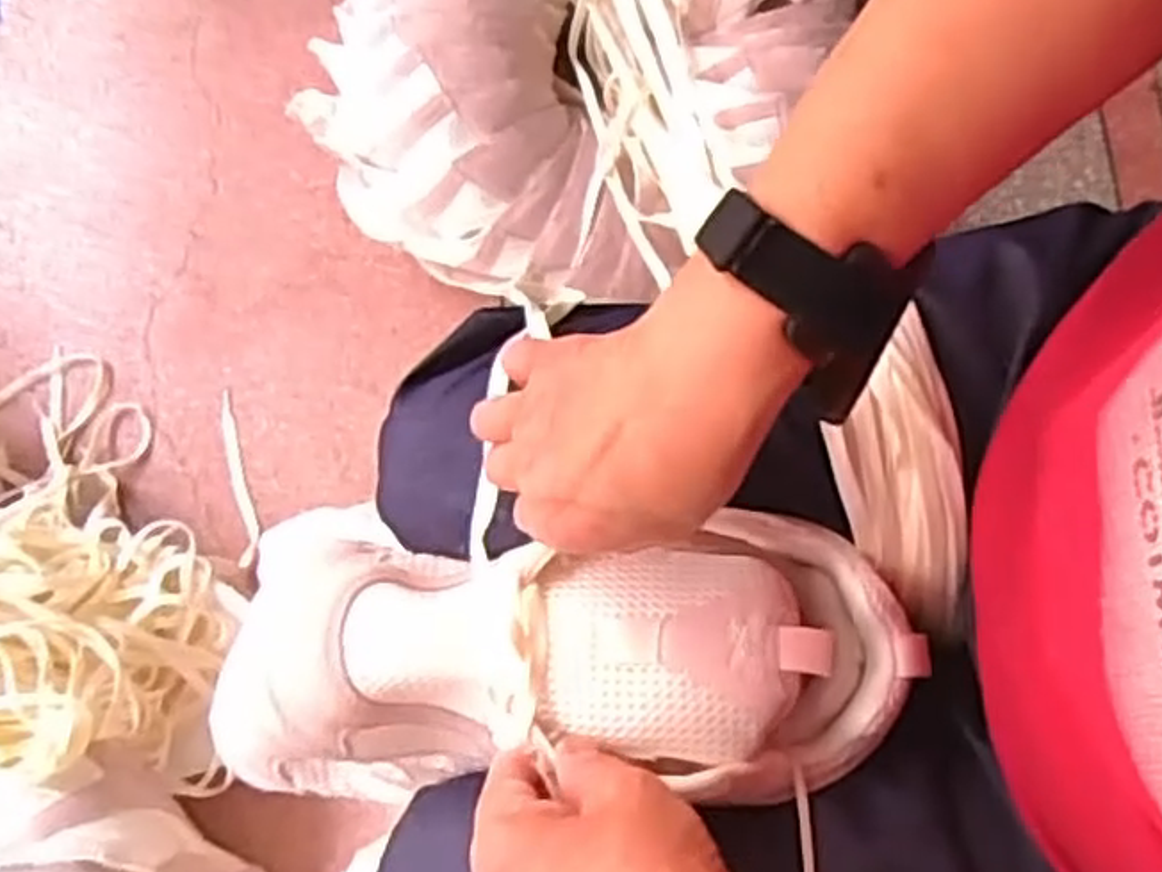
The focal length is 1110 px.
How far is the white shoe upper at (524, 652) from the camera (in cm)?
42.4
